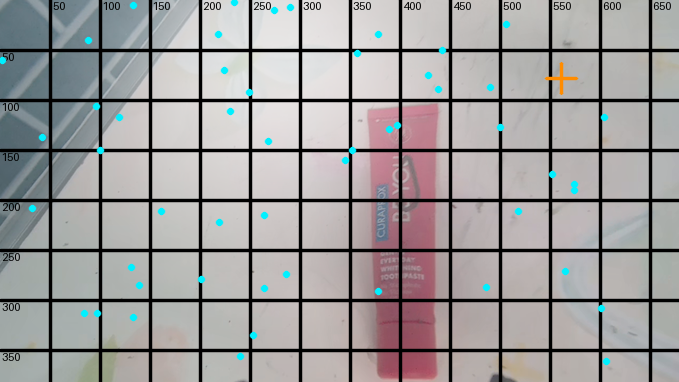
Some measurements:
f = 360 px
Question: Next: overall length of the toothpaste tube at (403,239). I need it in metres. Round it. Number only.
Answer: 0.15

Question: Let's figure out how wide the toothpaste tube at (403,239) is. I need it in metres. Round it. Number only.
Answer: 0.03

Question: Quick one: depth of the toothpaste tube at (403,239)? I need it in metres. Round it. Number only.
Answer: 0.20

